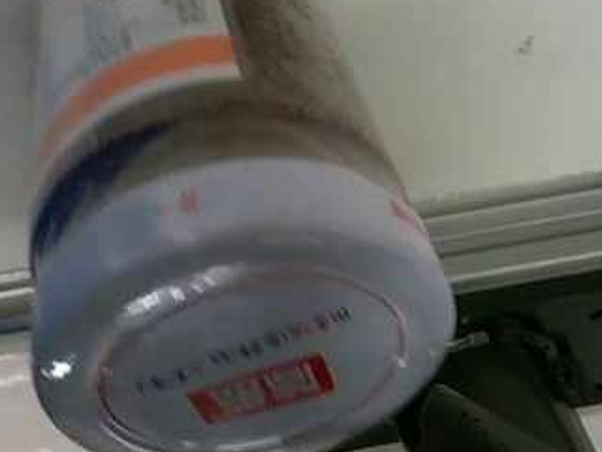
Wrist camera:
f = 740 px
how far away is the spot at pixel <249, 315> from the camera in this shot 3.6 in
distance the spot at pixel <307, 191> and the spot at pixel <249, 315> 0.7 in
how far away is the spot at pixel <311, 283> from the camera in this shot 3.6 in
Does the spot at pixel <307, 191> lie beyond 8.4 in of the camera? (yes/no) no
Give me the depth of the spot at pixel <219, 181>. 3.5 in
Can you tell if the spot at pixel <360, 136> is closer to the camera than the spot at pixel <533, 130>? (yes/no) yes
